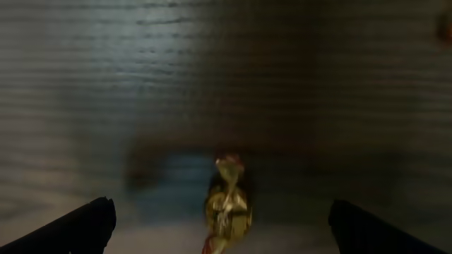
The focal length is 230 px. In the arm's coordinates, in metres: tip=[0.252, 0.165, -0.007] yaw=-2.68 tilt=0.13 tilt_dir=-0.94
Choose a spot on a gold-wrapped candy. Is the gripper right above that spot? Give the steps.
Gold-wrapped candy: at (226, 203)
Spot straight below the gripper: (225, 200)
Gap right in the image ≈ 0.000 m
Gap up in the image ≈ 0.000 m
Image right, in the arm's axes = (cos(yaw), sin(yaw)) = (cos(-2.68), sin(-2.68)) = (-0.895, -0.445)
Image up, in the arm's axes = (-sin(yaw), cos(yaw)) = (0.445, -0.895)
Move = gap right × image right + gap up × image up = 0.000 × (-0.895, -0.445) + 0.000 × (0.445, -0.895) = (0.000, 0.000) m
Target = tip + move = (0.252, 0.165) + (0.000, 0.000) = (0.252, 0.165) m
Distance to move = √(0.000² + 0.000²) = 0.000 m
Lined up (within 0.02 m)? 0.000 < 0.02, so yes
